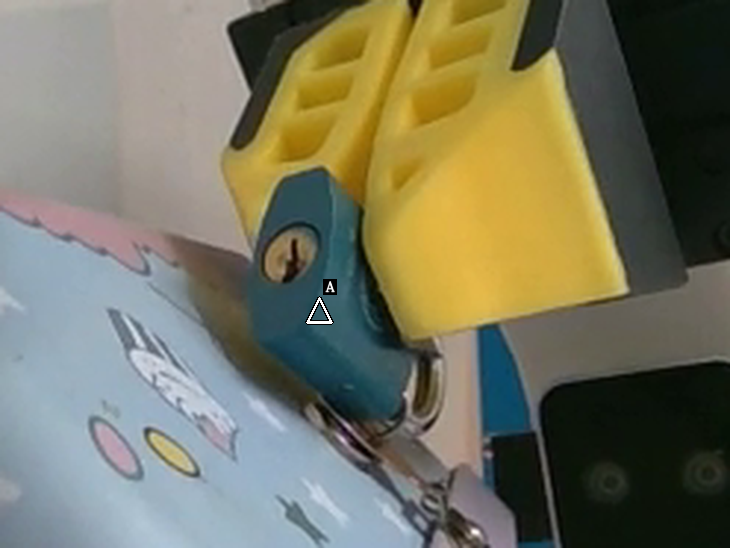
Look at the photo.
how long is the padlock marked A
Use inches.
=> 1.2in
